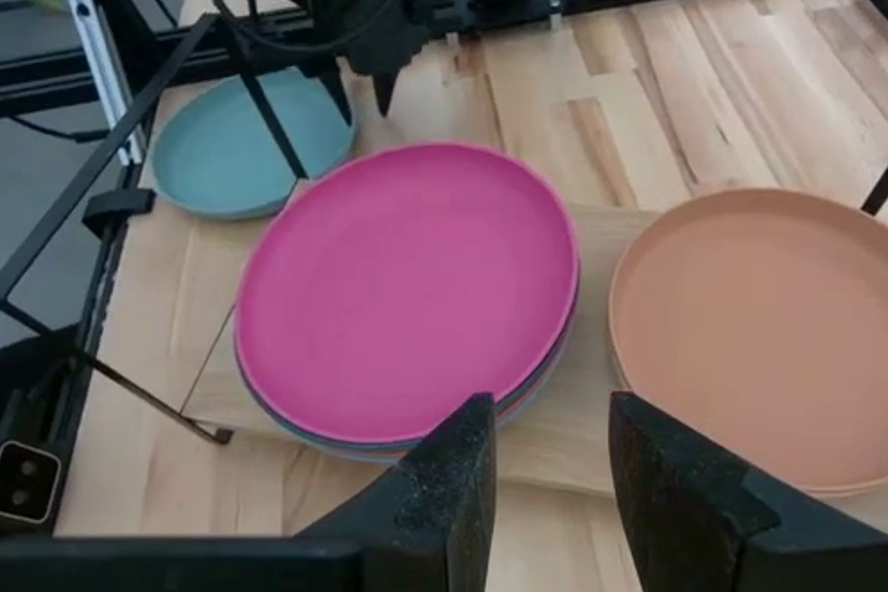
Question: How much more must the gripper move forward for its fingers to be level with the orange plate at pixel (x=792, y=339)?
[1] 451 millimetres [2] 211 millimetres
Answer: 2

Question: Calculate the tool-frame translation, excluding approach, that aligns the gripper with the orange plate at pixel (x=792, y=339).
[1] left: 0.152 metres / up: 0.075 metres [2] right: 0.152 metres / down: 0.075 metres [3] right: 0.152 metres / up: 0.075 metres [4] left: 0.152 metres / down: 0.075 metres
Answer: 2

